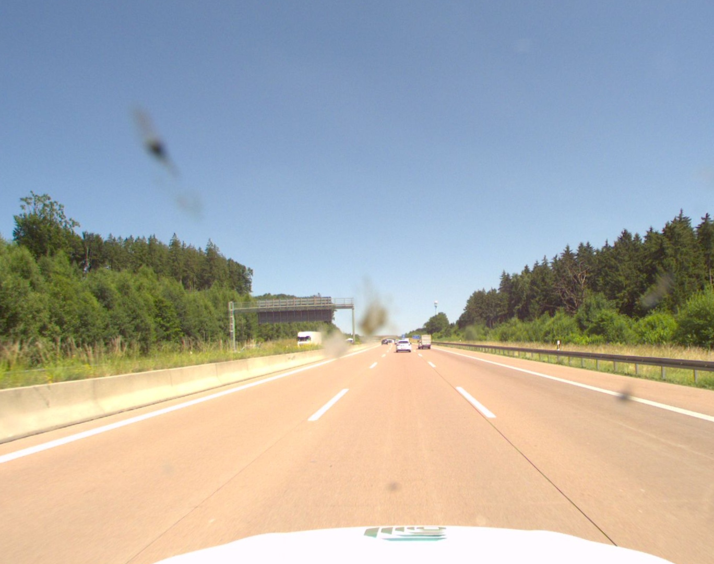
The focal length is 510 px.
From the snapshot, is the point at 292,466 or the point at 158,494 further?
the point at 292,466

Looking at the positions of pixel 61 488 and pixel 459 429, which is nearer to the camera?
pixel 61 488

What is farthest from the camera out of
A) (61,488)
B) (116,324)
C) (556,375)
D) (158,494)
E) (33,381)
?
(116,324)

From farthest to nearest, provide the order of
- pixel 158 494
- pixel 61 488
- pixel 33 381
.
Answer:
1. pixel 33 381
2. pixel 61 488
3. pixel 158 494

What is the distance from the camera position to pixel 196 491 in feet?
16.8

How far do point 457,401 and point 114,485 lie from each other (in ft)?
26.3

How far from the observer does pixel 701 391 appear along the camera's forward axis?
41.2 ft

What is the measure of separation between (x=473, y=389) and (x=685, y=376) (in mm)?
8919

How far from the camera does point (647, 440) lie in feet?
22.3

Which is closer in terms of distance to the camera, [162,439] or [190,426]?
[162,439]

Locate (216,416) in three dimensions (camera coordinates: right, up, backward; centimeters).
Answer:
(-287, -278, -1053)

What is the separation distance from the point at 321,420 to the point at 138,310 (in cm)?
6981

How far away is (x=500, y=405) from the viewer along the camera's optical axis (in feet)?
35.5

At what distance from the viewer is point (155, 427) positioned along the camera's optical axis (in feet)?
30.7

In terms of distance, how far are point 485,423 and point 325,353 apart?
34836 millimetres

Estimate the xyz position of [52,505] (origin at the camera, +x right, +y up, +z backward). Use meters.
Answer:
(-2.90, -2.13, -4.93)

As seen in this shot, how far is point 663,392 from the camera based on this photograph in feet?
40.9

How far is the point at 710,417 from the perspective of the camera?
28.0 ft

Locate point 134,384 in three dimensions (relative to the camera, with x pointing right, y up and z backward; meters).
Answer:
(-5.36, -2.52, -12.69)

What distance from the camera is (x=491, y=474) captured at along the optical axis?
5359 mm

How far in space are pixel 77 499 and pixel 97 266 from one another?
8118 cm

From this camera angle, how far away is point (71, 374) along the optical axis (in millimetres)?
10861

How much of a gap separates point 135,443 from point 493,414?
6.33 m
